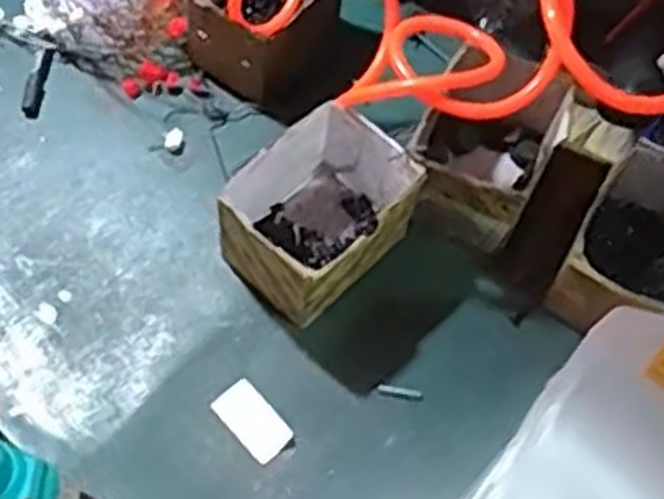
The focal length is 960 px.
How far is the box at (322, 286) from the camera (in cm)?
81.8
